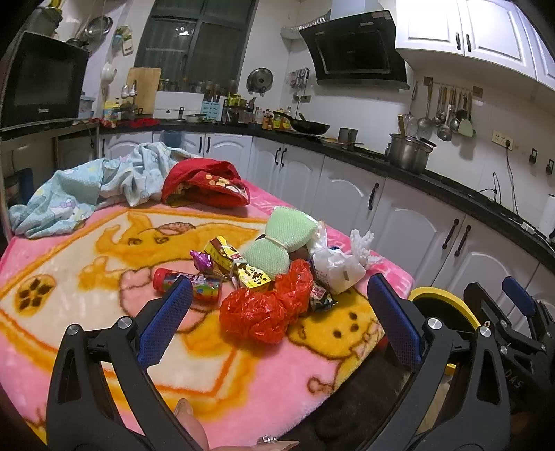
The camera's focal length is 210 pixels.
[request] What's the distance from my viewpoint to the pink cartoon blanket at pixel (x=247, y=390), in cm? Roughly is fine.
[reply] 15 cm
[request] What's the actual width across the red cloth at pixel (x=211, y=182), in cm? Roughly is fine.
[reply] 12 cm
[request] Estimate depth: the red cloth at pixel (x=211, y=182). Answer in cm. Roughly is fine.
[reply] 48 cm
